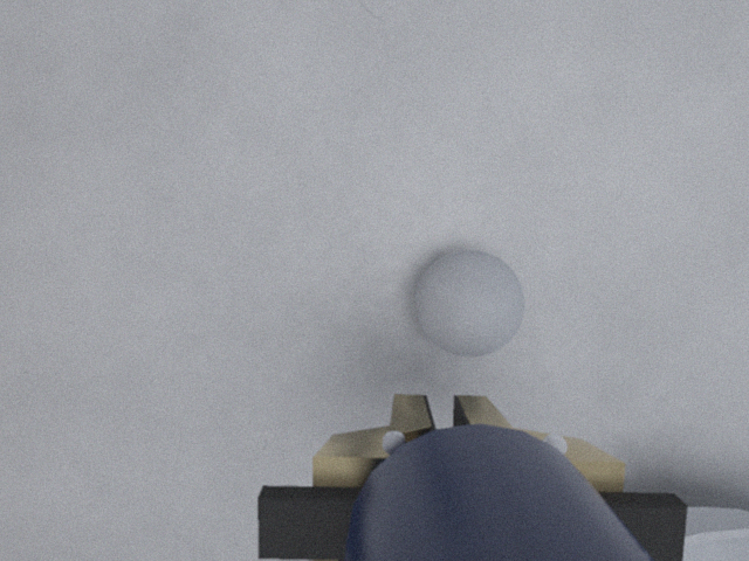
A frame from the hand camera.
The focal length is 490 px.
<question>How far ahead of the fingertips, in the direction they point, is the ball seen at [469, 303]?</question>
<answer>18 mm</answer>
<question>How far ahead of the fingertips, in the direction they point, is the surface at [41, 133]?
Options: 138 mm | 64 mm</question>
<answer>64 mm</answer>
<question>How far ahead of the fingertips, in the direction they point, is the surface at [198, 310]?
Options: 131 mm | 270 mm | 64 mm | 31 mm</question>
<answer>64 mm</answer>
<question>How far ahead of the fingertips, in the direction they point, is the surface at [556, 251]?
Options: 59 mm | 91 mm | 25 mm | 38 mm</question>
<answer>59 mm</answer>
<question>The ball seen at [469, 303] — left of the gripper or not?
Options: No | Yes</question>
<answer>No</answer>
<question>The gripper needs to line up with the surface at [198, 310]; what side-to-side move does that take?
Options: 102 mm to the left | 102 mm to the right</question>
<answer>102 mm to the left</answer>
